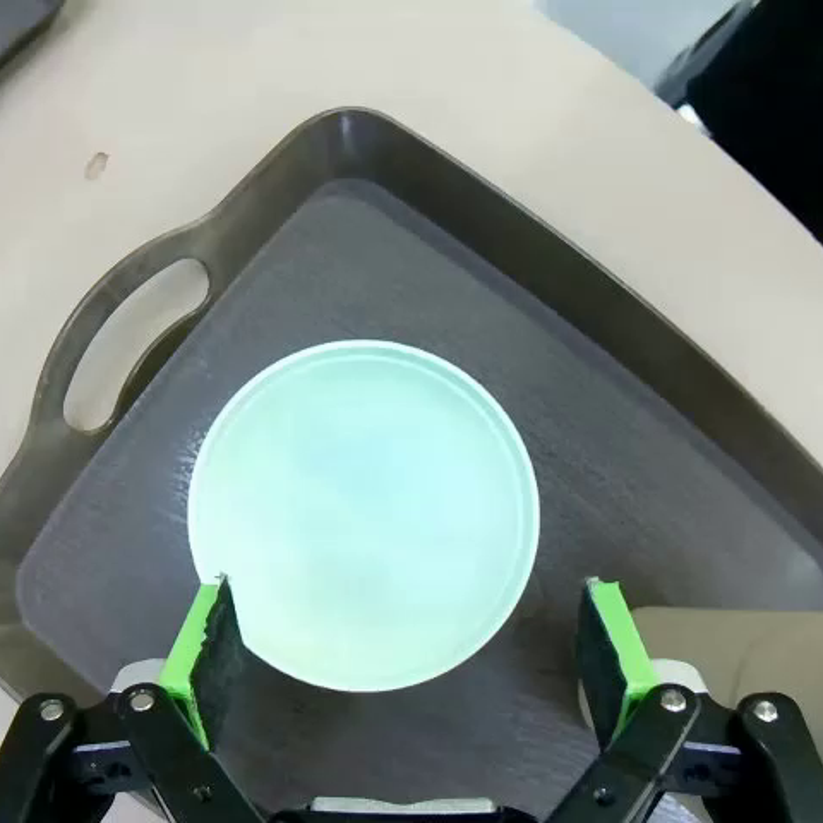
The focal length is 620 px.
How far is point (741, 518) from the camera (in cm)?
26.7
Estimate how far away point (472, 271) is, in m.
0.269
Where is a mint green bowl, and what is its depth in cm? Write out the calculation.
Location: (371, 595)
Edges: (266, 370), (465, 658)
Apparent span = sqrt((465 - 266)**2 + (658 - 370)**2) = 350 px
Physical span ~ 11.1 cm
Depth = focal length * physical span / apparent span = 620 * 11.1 / 350 = 19.7 cm
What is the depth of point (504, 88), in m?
0.293
